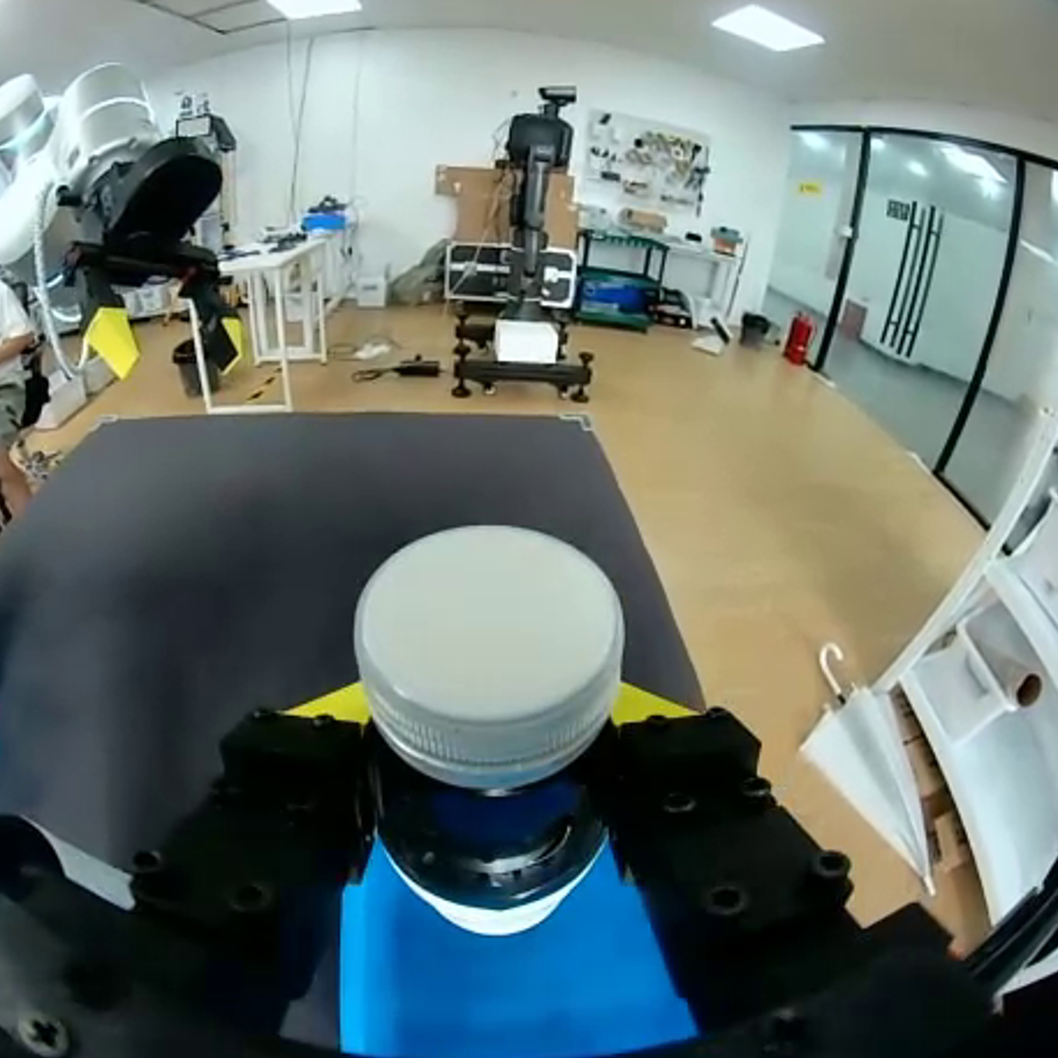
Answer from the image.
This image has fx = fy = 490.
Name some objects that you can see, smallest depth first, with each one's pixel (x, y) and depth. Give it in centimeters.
- black trash can: [184, 357]; 198.2 cm
- white table: [265, 278]; 230.8 cm
- cardboard box: [482, 195]; 316.4 cm
- tool pegboard: [644, 163]; 326.7 cm
- red fire extinguisher: [799, 332]; 344.0 cm
- white storage bin: [369, 290]; 350.5 cm
- cardboard box: [637, 218]; 354.9 cm

